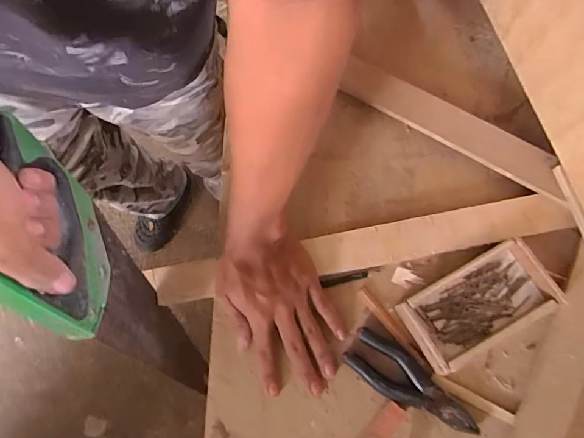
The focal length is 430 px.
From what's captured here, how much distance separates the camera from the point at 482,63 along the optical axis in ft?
1.795

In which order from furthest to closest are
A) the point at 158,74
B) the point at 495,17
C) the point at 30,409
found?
the point at 30,409 > the point at 495,17 > the point at 158,74

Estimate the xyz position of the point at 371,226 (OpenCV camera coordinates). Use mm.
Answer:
(89, 8, 479)

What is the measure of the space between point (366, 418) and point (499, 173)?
30.6 centimetres

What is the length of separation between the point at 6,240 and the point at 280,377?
0.304 m

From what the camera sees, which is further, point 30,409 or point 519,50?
point 30,409

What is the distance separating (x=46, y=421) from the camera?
1086 mm

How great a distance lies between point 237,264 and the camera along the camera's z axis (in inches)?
16.97

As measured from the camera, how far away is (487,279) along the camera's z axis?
1.496 feet

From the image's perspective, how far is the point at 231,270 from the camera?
43.3 cm

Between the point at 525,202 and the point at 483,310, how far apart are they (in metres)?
0.134

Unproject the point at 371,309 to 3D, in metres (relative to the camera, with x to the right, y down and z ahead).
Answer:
(0.088, 0.100, 0.473)

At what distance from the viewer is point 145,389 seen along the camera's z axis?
106.8 cm

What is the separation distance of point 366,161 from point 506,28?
20.7 cm

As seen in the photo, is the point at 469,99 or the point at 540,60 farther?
the point at 469,99

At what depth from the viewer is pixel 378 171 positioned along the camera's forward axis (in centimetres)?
49.9

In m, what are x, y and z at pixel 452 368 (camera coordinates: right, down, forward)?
(0.156, 0.145, 0.420)

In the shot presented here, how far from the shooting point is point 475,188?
49.3 cm

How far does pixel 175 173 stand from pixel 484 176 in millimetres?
872

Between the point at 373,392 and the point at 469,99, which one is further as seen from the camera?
the point at 469,99

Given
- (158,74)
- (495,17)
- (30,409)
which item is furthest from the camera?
(30,409)

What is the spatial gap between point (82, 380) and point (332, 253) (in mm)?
957

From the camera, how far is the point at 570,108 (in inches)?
16.71
